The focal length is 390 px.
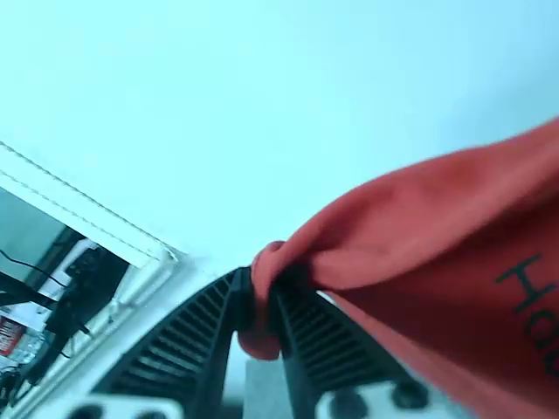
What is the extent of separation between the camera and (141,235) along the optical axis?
1.991 feet

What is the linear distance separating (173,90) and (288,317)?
43.4 centimetres

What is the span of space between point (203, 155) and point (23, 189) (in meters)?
0.267

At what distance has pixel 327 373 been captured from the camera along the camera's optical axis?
0.086 m

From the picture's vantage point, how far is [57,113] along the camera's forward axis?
50.1cm

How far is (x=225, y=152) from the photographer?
20.76 inches

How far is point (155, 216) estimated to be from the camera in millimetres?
586

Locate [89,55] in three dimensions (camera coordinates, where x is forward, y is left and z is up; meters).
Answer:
(0.460, 0.219, 0.180)

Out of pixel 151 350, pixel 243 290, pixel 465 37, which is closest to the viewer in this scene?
pixel 151 350

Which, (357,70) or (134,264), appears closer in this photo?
(357,70)

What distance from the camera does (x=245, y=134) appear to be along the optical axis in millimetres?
514

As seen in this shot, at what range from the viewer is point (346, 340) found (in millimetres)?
95

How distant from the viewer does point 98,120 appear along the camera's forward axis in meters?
0.505

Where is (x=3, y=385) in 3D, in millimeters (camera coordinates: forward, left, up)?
(792, 557, -355)

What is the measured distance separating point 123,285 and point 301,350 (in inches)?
24.96

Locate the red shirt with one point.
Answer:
(410, 253)

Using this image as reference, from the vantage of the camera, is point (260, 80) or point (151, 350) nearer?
point (151, 350)

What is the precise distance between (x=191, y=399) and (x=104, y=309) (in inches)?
26.30
